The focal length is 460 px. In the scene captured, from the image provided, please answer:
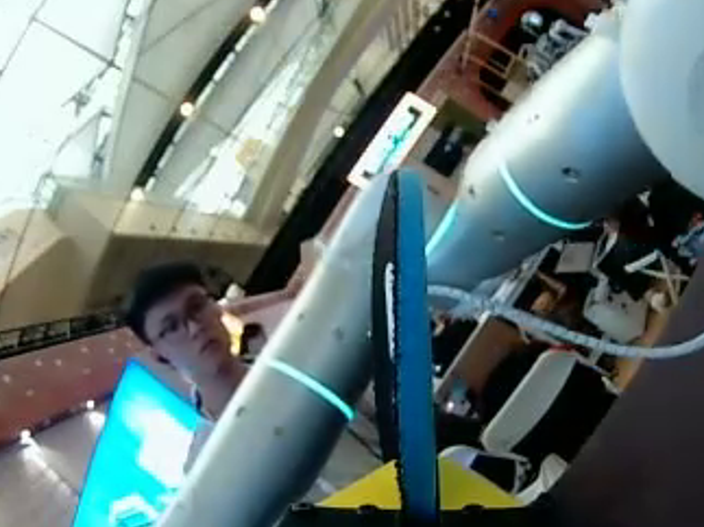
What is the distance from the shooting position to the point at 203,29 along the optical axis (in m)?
4.823

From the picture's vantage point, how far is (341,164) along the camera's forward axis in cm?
728.8

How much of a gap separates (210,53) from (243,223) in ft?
9.664

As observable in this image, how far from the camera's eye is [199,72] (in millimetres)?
5221

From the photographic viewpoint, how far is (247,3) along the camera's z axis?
16.808 ft

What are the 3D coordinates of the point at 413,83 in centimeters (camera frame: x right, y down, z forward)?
(90.2, -289.4, 693.4)

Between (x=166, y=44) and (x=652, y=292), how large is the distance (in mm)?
5171

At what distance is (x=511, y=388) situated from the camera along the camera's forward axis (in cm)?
135.9

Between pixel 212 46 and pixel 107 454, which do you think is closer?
pixel 107 454

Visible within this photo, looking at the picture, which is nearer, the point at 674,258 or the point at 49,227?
the point at 674,258

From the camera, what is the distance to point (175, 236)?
620.4cm

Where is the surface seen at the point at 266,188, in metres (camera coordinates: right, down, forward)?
(-1.391, -1.215, 7.307)

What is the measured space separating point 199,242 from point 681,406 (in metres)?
6.728

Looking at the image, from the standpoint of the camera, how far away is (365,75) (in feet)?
22.740

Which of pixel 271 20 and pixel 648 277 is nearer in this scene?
pixel 648 277

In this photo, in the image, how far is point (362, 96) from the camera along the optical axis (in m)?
7.075

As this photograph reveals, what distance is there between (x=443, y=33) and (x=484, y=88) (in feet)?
3.778

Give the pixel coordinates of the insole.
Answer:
(404, 325)
